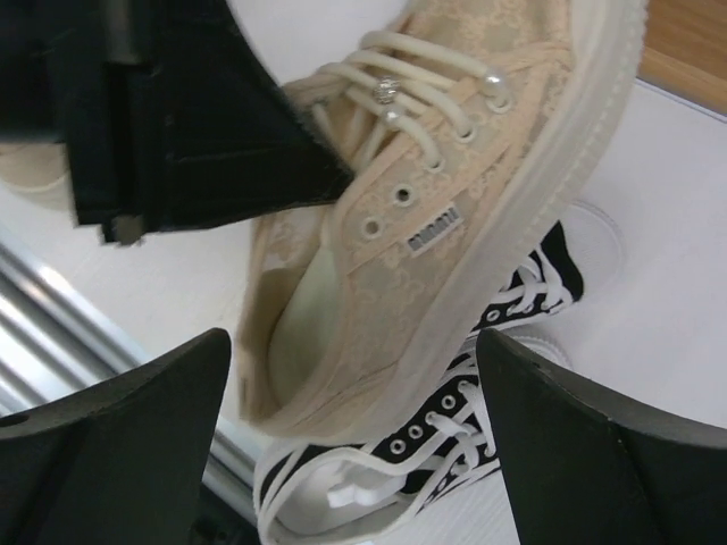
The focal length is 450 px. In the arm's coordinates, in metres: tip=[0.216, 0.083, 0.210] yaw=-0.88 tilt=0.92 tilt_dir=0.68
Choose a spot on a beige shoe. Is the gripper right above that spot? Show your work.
Beige shoe: at (470, 152)
Going straight down, the gripper lands at: (352, 333)
Gap right in the picture ≈ 0.040 m
Gap up in the picture ≈ 0.064 m
Picture right, in the arm's axes = (cos(yaw), sin(yaw)) = (cos(-0.88), sin(-0.88)) = (0.637, -0.771)
Picture up, in the arm's axes = (-sin(yaw), cos(yaw)) = (0.771, 0.637)
Move = gap right × picture right + gap up × picture up = 0.040 × (0.637, -0.771) + 0.064 × (0.771, 0.637) = (0.075, 0.010) m
New position = tip + move = (0.216, 0.083) + (0.075, 0.010) = (0.291, 0.093) m
Length of the move = √(0.075² + 0.010²) = 0.076 m
Lined up (within 0.02 m)? 0.076 ≥ 0.02, so no
